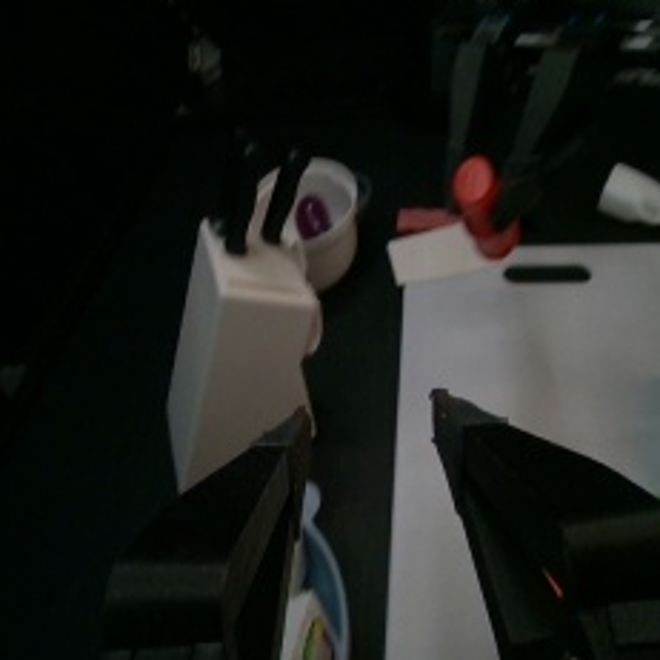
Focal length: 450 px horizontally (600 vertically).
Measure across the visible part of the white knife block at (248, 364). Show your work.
True size ~ 8.7 cm
Opposite edges: (178, 353), (300, 373)
Size in the image = sqrt((300 - 178)**2 + (373 - 353)**2) = 124 px
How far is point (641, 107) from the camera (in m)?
0.528
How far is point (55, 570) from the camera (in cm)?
32.0
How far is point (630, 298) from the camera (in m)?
0.383
